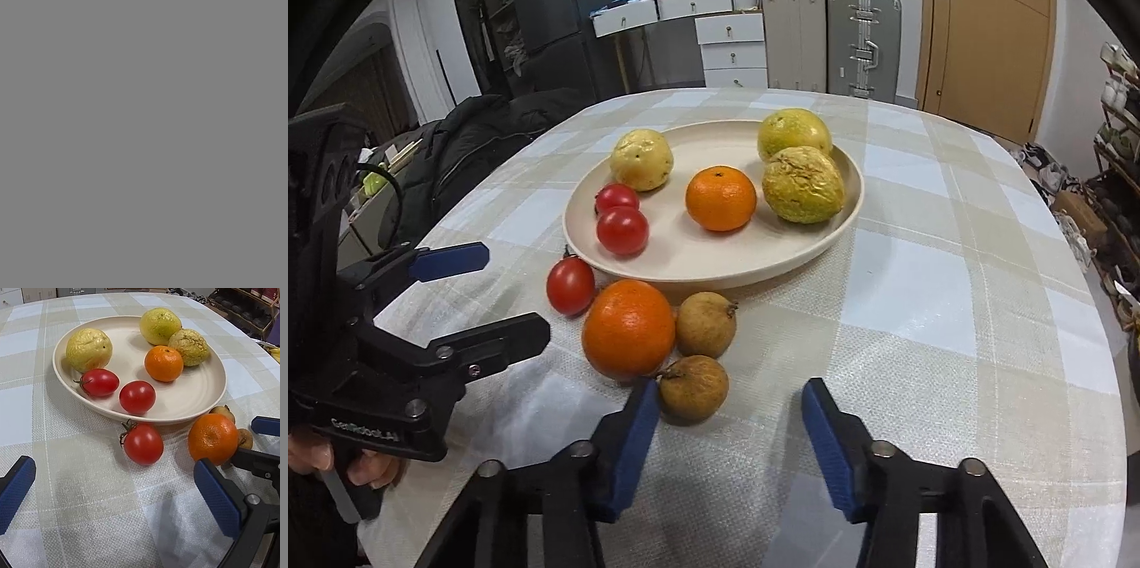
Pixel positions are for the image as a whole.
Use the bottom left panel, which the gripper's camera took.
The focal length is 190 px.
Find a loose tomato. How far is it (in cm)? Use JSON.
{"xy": [143, 444], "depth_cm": 16.7}
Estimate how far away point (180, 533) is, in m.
0.14
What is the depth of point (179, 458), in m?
0.19
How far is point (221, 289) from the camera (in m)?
1.78
